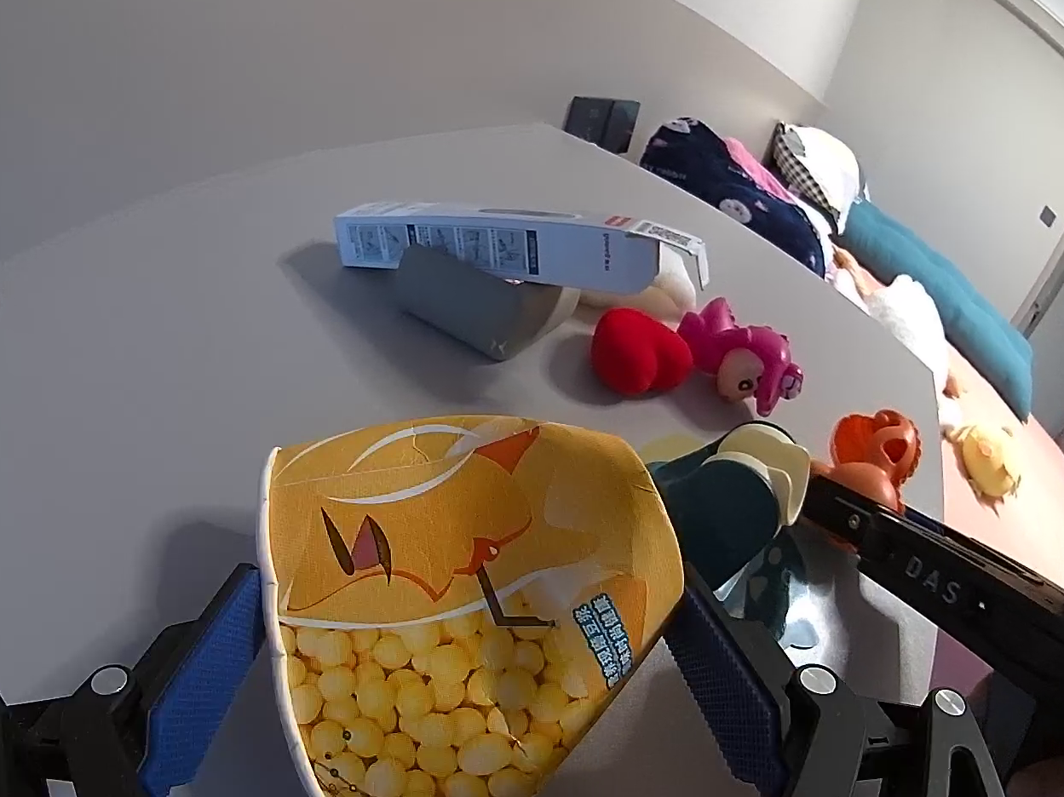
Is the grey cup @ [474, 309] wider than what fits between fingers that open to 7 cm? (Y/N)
N.
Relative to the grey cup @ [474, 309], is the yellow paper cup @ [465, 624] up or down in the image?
down
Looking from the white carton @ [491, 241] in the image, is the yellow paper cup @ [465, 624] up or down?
down
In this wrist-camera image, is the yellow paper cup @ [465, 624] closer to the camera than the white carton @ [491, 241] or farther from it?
closer
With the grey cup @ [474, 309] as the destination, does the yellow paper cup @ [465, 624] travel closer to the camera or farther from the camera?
farther
